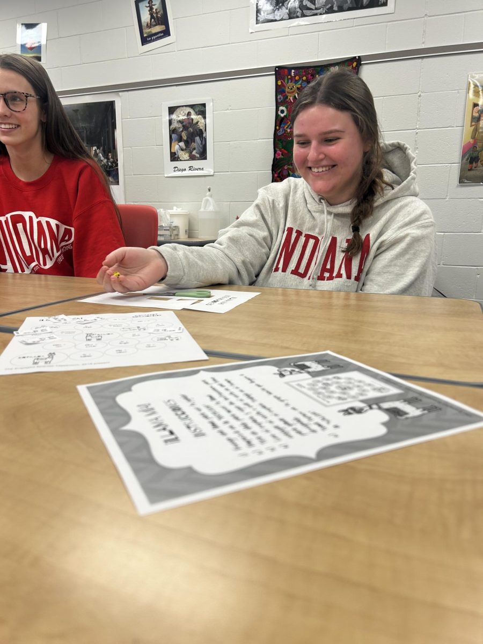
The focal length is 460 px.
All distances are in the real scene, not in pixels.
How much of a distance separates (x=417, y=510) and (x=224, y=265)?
92cm

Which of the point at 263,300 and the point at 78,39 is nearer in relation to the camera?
the point at 263,300

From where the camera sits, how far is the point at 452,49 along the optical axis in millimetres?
2240

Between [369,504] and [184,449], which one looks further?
[184,449]

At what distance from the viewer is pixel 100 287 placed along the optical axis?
108 cm

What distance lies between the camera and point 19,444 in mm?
348

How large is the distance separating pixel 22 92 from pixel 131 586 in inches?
65.9

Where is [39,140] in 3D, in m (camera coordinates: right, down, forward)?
(-0.68, -0.61, 1.54)

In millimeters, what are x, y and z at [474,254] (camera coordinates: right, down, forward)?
(1211, -350, 2371)

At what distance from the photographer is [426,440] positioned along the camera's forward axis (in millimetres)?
346

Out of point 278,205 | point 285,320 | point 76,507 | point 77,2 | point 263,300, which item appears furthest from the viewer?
point 77,2

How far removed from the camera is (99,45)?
2.98 metres

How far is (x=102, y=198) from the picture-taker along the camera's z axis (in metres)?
1.51

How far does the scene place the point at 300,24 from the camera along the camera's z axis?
8.14 ft

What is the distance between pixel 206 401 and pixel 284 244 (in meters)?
1.01

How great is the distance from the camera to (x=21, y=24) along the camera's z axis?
316 cm

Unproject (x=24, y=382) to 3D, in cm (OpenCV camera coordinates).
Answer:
(-23, 6, 48)

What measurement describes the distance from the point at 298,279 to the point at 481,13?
6.11 feet

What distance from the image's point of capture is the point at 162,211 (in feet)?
9.37

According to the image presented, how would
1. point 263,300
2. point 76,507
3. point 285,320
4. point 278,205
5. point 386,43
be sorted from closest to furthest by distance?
point 76,507 → point 285,320 → point 263,300 → point 278,205 → point 386,43

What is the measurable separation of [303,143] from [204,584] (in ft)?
4.29

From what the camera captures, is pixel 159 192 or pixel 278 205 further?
pixel 159 192

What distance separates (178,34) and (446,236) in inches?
78.4
